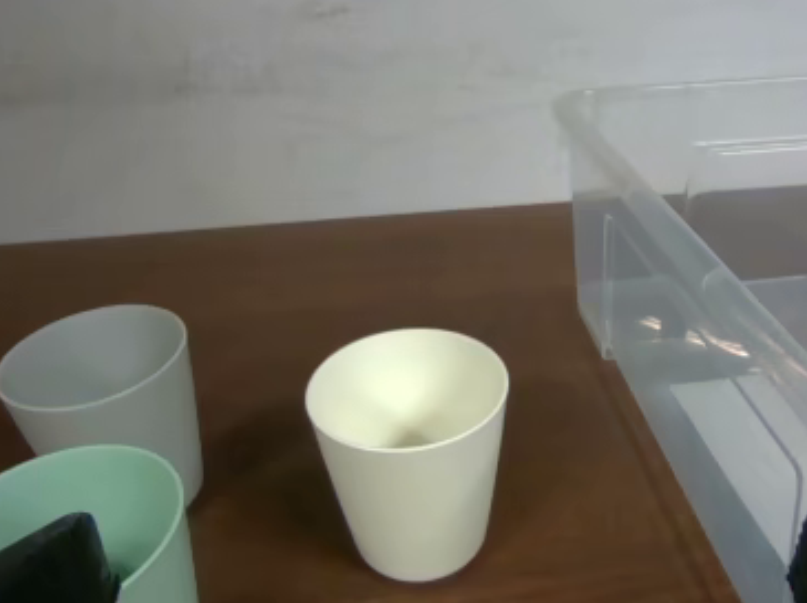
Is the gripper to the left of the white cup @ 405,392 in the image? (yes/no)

No.

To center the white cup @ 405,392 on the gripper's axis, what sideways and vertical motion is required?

Left 24 millimetres and down 104 millimetres.

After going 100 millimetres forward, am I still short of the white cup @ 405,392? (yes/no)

Yes.

